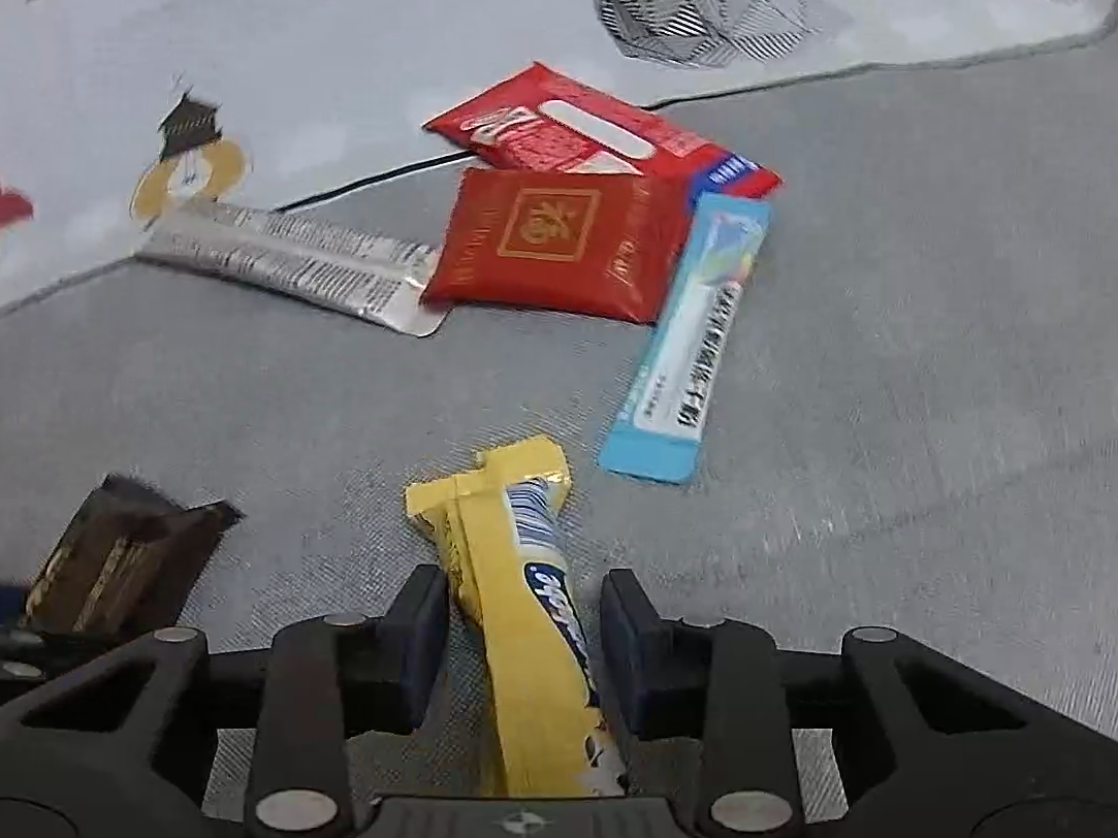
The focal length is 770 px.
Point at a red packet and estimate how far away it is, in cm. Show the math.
Position in the image: (546, 242)
Edge pixels: (447, 231), (678, 253)
Size in the image = sqrt((678 - 447)^2 + (253 - 231)^2) = 232 px
Actual size: about 7.6 cm
Depth = focal length * actual size / size in the image = 770 * 7.6 / 232 = 25.2 cm
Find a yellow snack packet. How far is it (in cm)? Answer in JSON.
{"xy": [489, 516], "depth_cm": 14.7}
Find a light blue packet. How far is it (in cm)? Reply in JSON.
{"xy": [656, 432], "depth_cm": 19.3}
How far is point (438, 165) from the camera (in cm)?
29.8
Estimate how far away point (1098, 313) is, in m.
0.19
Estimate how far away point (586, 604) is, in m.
0.16
